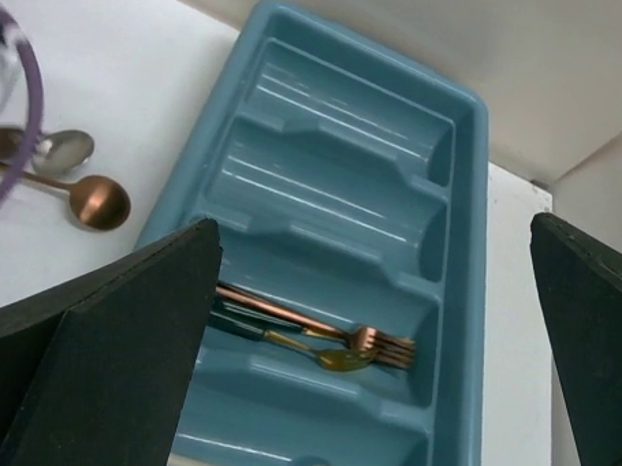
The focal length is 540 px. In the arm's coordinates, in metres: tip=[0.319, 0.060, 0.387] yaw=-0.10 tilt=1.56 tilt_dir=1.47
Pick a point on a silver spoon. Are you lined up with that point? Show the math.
Silver spoon: pixel (63, 151)
Where the gripper would land if it went straight down: (171, 461)
Gap right in the image ~ -0.153 m
Gap up in the image ~ 0.229 m
Image right, in the arm's axes = (cos(yaw), sin(yaw)) = (cos(-0.10), sin(-0.10)) = (0.995, -0.100)
Image up, in the arm's axes = (-sin(yaw), cos(yaw)) = (0.100, 0.995)
Move = gap right * image right + gap up * image up = -0.153 * (0.995, -0.100) + 0.229 * (0.100, 0.995) = (-0.129, 0.243) m
Goal = tip + move = (0.319, 0.060) + (-0.129, 0.243) = (0.190, 0.303) m
Distance to move = sqrt((-0.129)**2 + 0.243**2) = 0.275 m
Lined up (within 0.02 m)? 0.275 >= 0.02, so no
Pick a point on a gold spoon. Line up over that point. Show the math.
Gold spoon: pixel (336, 358)
Where the gripper would land if it went straight down: (171, 461)
Gap right in the image ~ 0.119 m
Gap up in the image ~ 0.088 m
Image right, in the arm's axes = (cos(yaw), sin(yaw)) = (cos(-0.10), sin(-0.10)) = (0.995, -0.100)
Image up, in the arm's axes = (-sin(yaw), cos(yaw)) = (0.100, 0.995)
Move = gap right * image right + gap up * image up = 0.119 * (0.995, -0.100) + 0.088 * (0.100, 0.995) = (0.127, 0.076) m
Goal = tip + move = (0.319, 0.060) + (0.127, 0.076) = (0.446, 0.136) m
Distance to move = sqrt(0.127**2 + 0.076**2) = 0.148 m
Lined up to begin with (within 0.02 m)? 0.148 >= 0.02, so no
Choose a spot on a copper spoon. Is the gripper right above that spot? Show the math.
Copper spoon: pixel (97, 202)
Where the gripper would land if it went straight down: (171, 461)
Gap right in the image ~ -0.112 m
Gap up in the image ~ 0.191 m
Image right, in the arm's axes = (cos(yaw), sin(yaw)) = (cos(-0.10), sin(-0.10)) = (0.995, -0.100)
Image up, in the arm's axes = (-sin(yaw), cos(yaw)) = (0.100, 0.995)
Move = gap right * image right + gap up * image up = -0.112 * (0.995, -0.100) + 0.191 * (0.100, 0.995) = (-0.092, 0.201) m
Goal = tip + move = (0.319, 0.060) + (-0.092, 0.201) = (0.227, 0.261) m
Distance to move = sqrt((-0.092)**2 + 0.201**2) = 0.221 m
Lined up (within 0.02 m)? 0.221 >= 0.02, so no
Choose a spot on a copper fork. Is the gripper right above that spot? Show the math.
Copper fork: pixel (371, 339)
Where the gripper would land if it went straight down: (171, 461)
Gap right in the image ~ 0.149 m
Gap up in the image ~ 0.108 m
Image right, in the arm's axes = (cos(yaw), sin(yaw)) = (cos(-0.10), sin(-0.10)) = (0.995, -0.100)
Image up, in the arm's axes = (-sin(yaw), cos(yaw)) = (0.100, 0.995)
Move = gap right * image right + gap up * image up = 0.149 * (0.995, -0.100) + 0.108 * (0.100, 0.995) = (0.159, 0.093) m
Goal = tip + move = (0.319, 0.060) + (0.159, 0.093) = (0.478, 0.153) m
Distance to move = sqrt(0.159**2 + 0.093**2) = 0.184 m
Lined up (within 0.02 m)? 0.184 >= 0.02, so no
